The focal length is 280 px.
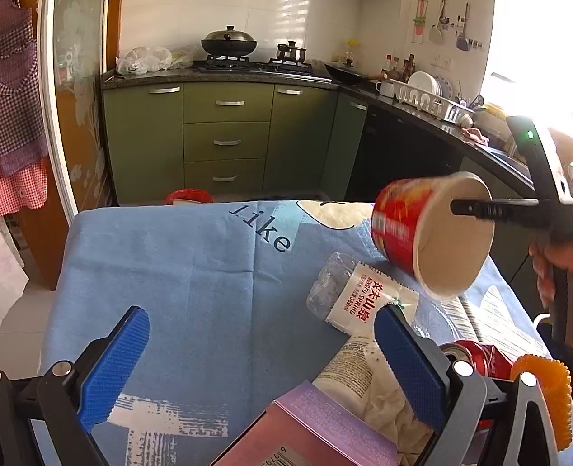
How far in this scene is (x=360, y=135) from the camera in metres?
1.35

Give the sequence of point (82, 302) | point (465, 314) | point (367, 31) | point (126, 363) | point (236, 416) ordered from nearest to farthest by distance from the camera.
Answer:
point (126, 363)
point (236, 416)
point (82, 302)
point (465, 314)
point (367, 31)

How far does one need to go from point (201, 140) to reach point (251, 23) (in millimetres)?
940

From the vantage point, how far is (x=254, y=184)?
1597 millimetres

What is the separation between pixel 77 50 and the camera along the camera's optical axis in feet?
2.08

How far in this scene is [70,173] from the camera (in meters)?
0.69

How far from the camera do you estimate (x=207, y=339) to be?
218 millimetres

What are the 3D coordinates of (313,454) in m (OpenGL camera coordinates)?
(0.015, -0.097, -0.094)

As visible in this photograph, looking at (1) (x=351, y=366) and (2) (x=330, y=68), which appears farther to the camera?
(2) (x=330, y=68)

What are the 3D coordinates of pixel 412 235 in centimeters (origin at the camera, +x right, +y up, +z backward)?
(11.0, -0.2, -22.6)

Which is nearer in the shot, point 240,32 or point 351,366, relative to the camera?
point 351,366

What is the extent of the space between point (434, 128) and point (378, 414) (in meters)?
1.08

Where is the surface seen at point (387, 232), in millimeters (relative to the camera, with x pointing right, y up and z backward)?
(101, 0, -266)

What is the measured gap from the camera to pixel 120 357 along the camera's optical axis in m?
0.08

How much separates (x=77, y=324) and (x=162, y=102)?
1231 millimetres

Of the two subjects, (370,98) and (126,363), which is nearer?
(126,363)

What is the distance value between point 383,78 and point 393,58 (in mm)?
303

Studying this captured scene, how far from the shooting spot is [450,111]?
107.3 centimetres

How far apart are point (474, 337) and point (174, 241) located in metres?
0.37

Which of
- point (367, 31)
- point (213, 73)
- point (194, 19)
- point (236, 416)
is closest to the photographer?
point (236, 416)

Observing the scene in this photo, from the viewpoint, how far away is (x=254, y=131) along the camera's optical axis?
140.2 centimetres

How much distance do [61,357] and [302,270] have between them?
26.0 cm

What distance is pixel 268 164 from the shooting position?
1.55 meters
